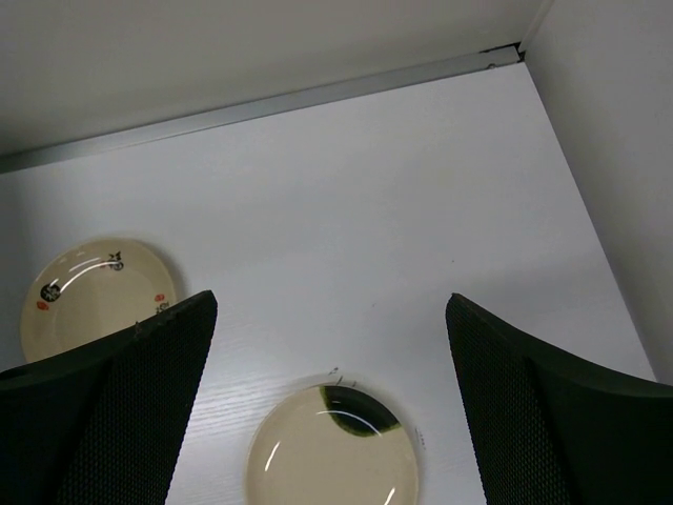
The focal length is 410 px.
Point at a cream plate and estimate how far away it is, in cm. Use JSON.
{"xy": [331, 458], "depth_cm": 36.8}
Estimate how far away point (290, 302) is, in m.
0.409
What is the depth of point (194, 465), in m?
0.371
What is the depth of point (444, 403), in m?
0.383
